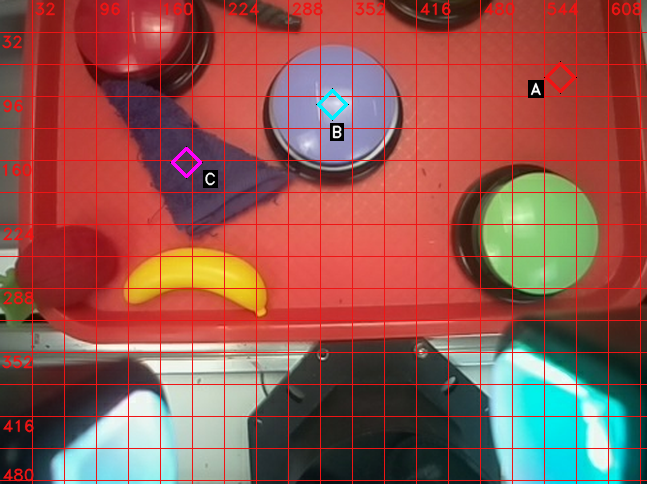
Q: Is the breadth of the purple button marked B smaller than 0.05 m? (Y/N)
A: N.
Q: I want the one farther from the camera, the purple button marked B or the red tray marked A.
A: red tray
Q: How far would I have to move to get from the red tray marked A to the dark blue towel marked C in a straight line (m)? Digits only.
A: 0.256
